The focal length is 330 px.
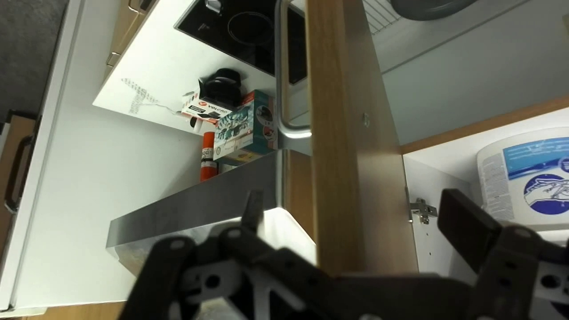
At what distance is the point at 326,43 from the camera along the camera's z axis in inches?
6.02

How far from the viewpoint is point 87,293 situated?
4.477ft

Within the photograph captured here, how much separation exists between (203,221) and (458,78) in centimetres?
74.3

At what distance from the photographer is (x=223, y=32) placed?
1024 mm

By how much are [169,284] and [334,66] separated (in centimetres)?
11.0

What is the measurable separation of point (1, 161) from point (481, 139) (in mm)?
4159

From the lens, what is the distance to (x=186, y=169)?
1.767 meters

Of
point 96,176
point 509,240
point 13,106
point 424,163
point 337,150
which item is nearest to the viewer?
point 509,240

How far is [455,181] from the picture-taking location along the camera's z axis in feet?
2.144

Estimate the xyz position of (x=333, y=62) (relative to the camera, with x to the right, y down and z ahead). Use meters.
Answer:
(0.022, -0.045, 0.149)

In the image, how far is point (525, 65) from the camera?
74.9 cm

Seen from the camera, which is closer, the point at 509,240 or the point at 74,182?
the point at 509,240

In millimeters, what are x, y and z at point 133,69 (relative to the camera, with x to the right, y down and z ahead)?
(-580, -348, 1240)

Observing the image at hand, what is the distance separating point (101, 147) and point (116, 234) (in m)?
0.807

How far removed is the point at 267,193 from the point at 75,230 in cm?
133.2

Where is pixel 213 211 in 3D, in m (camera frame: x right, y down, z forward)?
(-0.115, 0.081, 0.515)

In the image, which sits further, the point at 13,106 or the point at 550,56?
the point at 13,106

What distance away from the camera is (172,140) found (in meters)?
1.747

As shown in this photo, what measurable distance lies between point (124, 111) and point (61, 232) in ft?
1.957

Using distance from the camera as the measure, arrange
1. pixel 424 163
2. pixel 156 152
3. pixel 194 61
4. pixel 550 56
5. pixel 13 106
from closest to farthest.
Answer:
pixel 424 163, pixel 550 56, pixel 194 61, pixel 156 152, pixel 13 106

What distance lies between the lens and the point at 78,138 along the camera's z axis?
4.849 ft

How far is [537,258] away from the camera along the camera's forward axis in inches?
3.88

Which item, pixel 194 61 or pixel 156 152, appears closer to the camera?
pixel 194 61
